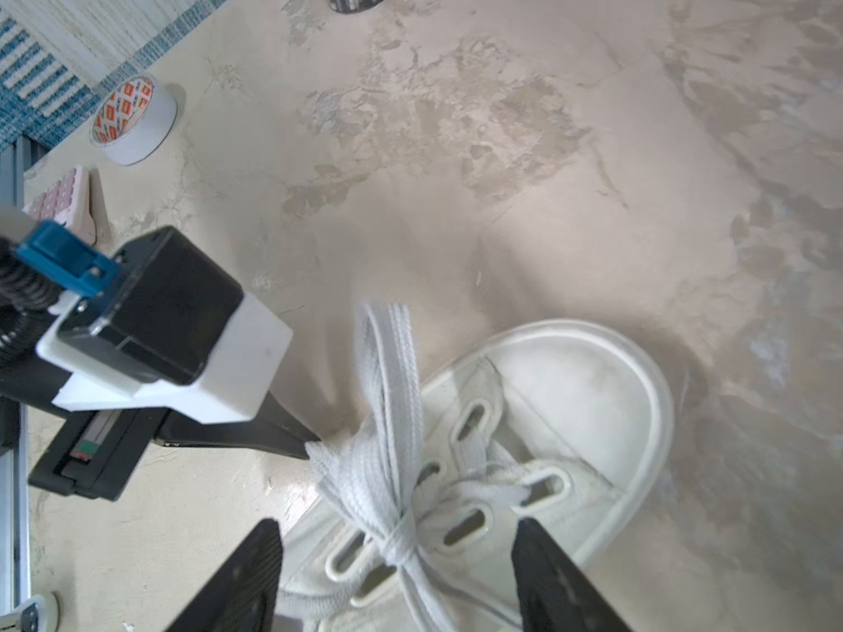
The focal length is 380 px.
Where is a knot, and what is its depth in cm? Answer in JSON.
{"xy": [397, 548], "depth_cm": 12.2}
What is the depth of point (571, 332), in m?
0.158
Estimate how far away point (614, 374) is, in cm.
14.6
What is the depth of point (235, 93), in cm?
37.3
